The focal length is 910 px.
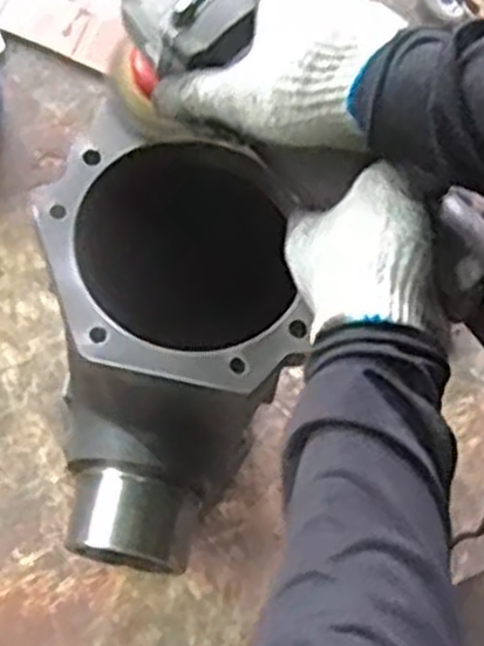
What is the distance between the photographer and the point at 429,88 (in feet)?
1.279

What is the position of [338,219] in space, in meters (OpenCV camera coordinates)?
(0.045, -0.048, 0.446)

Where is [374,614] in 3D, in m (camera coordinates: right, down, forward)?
(0.048, 0.107, 0.328)

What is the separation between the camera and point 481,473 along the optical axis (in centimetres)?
96.9

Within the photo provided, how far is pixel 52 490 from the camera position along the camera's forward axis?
89.6 cm

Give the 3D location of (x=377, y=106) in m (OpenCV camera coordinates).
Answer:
(0.057, -0.092, 0.409)

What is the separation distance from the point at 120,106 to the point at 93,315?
0.141 m

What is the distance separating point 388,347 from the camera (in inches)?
15.76

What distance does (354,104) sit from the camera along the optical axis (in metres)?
0.419

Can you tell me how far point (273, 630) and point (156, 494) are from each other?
1.090ft

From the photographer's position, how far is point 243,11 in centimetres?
48.7

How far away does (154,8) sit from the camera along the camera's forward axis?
0.519 m

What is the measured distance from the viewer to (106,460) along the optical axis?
2.200ft

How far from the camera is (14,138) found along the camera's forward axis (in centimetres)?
103.2
